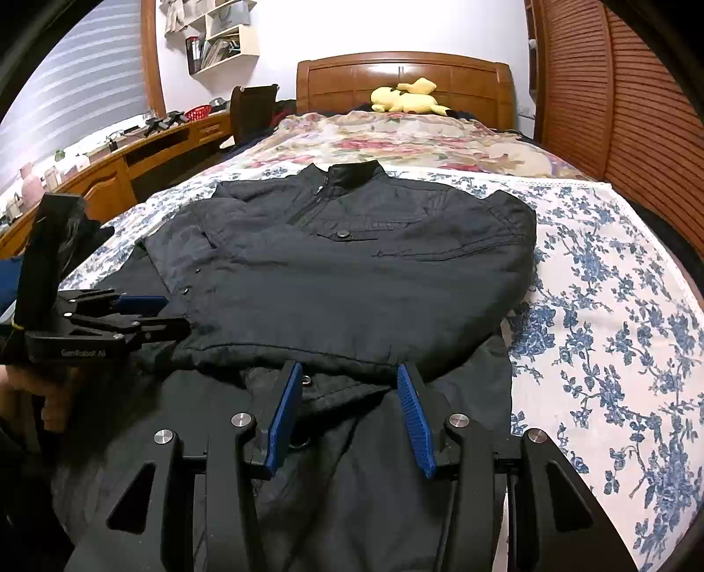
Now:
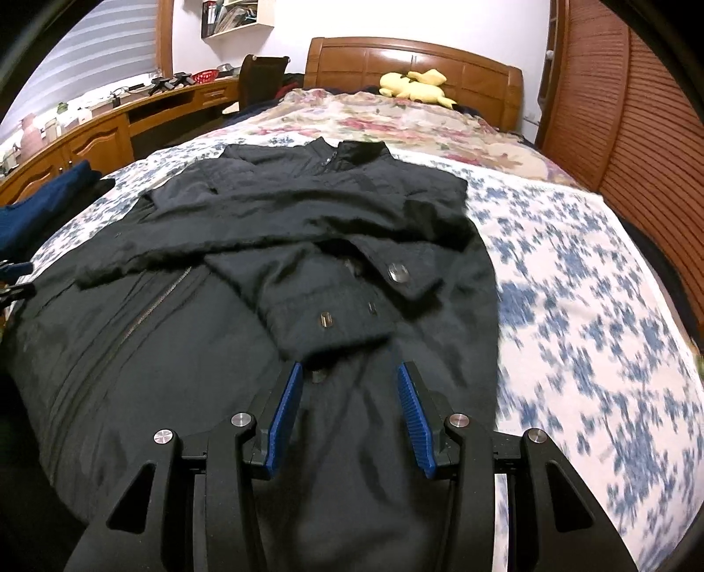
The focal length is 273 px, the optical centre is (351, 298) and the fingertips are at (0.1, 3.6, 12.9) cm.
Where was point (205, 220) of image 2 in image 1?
[196, 266]
